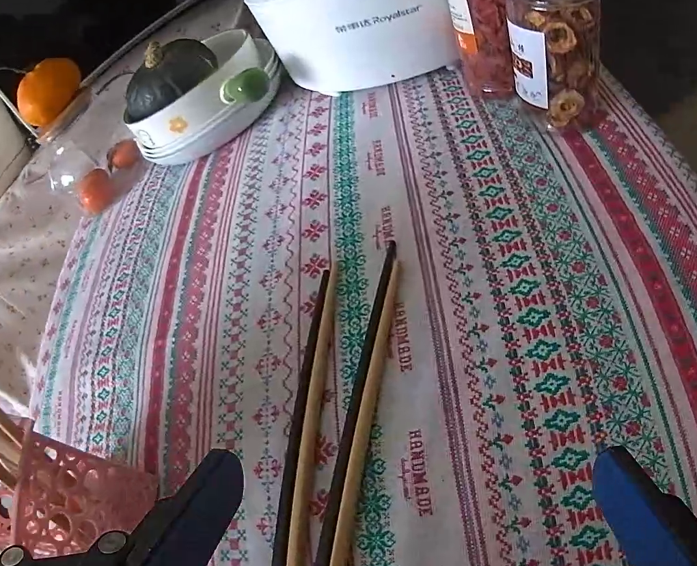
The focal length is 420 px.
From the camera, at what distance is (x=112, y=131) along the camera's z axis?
16.71 inches

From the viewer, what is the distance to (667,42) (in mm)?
459

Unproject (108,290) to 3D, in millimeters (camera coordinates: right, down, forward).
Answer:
(-223, 1, 346)

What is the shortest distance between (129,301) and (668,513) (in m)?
0.369

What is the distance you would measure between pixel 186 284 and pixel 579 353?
26.8cm

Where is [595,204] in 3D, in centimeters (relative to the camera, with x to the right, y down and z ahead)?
(14.1, -5.0, 21.2)

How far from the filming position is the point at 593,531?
129 millimetres

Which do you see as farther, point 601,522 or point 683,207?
point 683,207

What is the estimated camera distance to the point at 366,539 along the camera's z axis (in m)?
0.166

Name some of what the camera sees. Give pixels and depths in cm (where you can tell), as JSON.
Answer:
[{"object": "white electric pot", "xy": [342, 8], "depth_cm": 26.8}, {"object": "basket", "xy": [69, 499]}, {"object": "dark squash", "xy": [190, 82], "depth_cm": 34.6}]

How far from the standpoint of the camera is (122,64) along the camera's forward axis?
47.9 centimetres

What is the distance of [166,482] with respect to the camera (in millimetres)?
223

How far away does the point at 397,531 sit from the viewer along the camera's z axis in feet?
0.532

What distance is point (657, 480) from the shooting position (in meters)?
0.127

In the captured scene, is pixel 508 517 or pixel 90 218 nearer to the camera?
pixel 508 517

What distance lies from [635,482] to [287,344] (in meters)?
0.197

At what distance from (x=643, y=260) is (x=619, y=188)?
5.6cm
